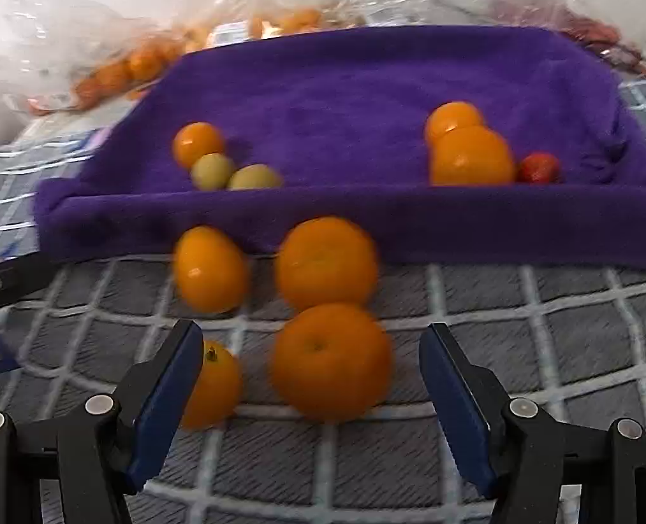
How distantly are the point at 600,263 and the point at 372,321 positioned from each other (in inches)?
4.42

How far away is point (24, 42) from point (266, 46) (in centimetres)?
24.8

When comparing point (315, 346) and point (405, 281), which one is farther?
point (405, 281)

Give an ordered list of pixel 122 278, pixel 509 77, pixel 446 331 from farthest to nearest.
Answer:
pixel 509 77
pixel 122 278
pixel 446 331

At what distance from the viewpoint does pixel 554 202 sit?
0.454ft

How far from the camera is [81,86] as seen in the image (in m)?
0.340

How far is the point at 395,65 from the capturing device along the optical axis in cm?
28.5

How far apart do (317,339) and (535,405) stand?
0.227ft

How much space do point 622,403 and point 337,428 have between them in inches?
4.32

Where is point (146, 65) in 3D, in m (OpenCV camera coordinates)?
(-0.202, -0.222, 0.376)

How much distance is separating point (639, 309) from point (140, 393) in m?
0.184

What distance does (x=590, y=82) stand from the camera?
179mm

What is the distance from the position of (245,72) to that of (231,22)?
0.104 metres

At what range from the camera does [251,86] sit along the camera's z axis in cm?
29.8

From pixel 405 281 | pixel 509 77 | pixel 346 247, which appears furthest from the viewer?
pixel 509 77

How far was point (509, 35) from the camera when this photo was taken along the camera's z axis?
0.253 meters

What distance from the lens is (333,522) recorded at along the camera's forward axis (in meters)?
0.108

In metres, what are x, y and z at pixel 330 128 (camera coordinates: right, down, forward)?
(0.005, -0.086, 0.244)

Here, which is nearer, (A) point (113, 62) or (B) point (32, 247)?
(B) point (32, 247)

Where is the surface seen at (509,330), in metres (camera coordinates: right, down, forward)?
(0.074, 0.029, 0.143)

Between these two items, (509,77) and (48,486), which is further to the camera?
(509,77)

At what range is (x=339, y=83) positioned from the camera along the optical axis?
28.2 centimetres

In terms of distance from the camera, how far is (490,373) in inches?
3.48
